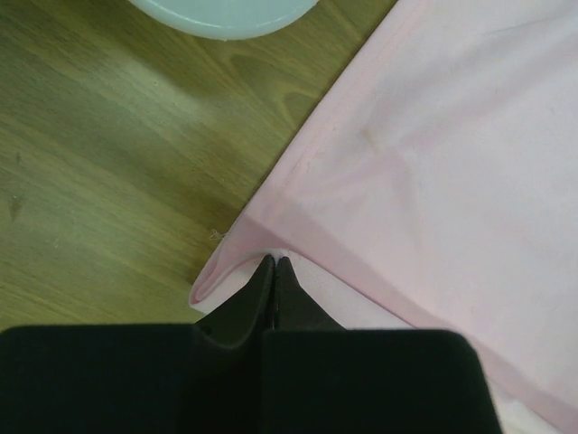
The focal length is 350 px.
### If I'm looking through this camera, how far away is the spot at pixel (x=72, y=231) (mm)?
191 mm

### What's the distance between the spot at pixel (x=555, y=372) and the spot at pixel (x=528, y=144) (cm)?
20.9 cm

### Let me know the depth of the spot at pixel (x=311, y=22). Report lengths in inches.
7.8 in

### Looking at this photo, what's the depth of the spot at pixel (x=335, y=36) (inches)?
8.0 in

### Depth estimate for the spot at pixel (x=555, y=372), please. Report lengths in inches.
12.3 in

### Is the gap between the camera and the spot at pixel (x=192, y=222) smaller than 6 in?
No

